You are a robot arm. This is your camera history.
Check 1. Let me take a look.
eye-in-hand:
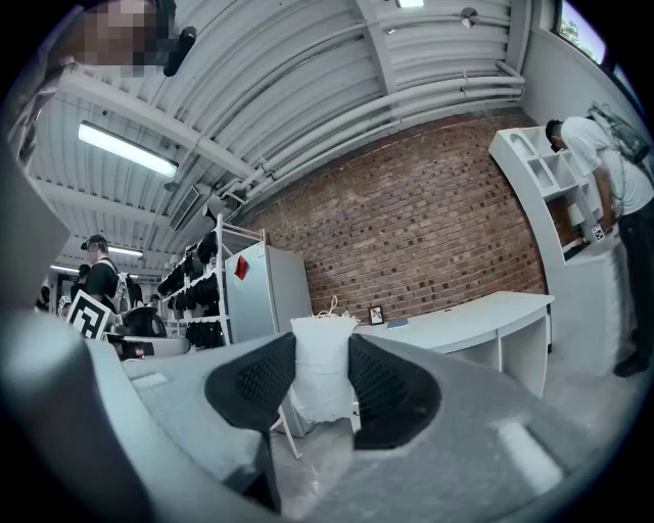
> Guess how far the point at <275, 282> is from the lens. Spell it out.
Four feet.
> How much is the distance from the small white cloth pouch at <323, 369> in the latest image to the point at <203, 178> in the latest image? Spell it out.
Nine feet.
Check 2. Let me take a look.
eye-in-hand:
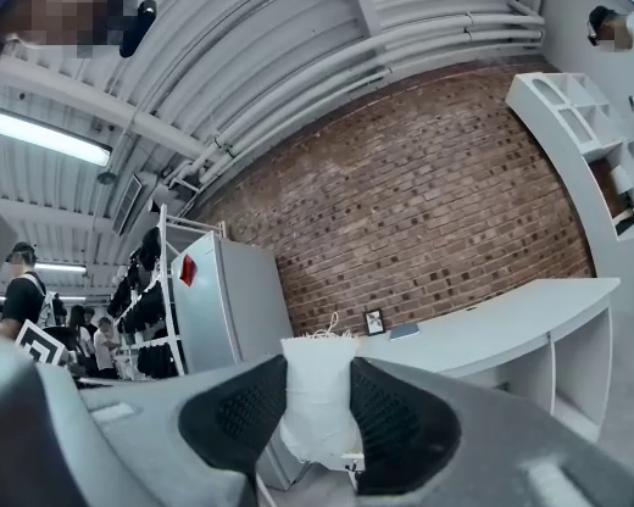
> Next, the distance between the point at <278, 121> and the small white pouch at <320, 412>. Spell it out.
Six feet.
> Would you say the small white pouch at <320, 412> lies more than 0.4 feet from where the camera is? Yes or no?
No.
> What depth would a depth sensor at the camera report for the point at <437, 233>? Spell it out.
Three feet.
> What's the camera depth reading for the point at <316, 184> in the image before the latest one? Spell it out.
Five feet.
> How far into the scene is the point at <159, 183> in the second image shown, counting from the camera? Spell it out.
Five feet.
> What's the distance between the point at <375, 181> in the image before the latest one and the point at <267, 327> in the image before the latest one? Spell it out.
Five feet.
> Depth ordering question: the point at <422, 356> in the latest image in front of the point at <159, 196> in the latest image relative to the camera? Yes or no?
Yes.
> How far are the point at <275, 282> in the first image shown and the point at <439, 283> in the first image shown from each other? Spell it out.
Four feet.
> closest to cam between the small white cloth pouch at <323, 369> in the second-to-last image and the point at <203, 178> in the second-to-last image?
The small white cloth pouch at <323, 369> in the second-to-last image.
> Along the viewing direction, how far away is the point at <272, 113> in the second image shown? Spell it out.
Five feet.
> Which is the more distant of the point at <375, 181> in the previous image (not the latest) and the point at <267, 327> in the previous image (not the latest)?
The point at <375, 181> in the previous image (not the latest).
